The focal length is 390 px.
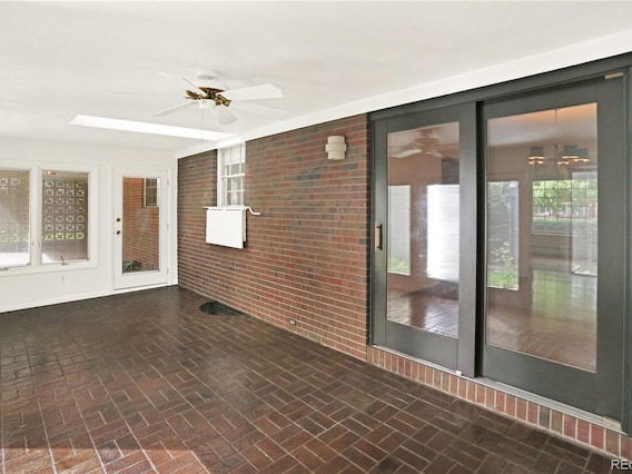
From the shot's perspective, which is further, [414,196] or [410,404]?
[414,196]

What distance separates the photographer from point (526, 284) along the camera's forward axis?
8.84 ft

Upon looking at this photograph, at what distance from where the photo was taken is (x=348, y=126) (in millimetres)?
3736

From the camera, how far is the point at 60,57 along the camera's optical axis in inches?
105

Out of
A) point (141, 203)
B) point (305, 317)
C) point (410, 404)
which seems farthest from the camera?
point (141, 203)

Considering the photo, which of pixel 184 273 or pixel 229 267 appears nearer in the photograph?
pixel 229 267

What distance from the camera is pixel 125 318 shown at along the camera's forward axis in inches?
198

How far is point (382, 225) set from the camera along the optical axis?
3527 millimetres

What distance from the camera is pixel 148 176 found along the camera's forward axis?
6693 mm

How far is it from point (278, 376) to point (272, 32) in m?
2.61

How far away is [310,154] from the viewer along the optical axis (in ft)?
13.6

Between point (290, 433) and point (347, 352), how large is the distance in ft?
4.53

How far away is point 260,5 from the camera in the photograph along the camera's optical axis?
1.92 meters

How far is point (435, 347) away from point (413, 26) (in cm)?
235

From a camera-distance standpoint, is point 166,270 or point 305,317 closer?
point 305,317

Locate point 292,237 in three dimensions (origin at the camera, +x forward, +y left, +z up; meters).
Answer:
(4.42, 0.27, -0.01)

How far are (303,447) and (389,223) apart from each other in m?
1.97

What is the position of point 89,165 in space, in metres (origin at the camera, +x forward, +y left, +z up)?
(6.07, 3.49, 1.11)

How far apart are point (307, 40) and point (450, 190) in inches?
61.8

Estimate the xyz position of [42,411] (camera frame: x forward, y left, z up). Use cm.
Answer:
(280, 193, -123)

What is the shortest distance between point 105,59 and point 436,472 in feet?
10.9

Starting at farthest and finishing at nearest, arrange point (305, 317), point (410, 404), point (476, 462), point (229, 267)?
1. point (229, 267)
2. point (305, 317)
3. point (410, 404)
4. point (476, 462)

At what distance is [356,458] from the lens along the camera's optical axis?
7.29 ft
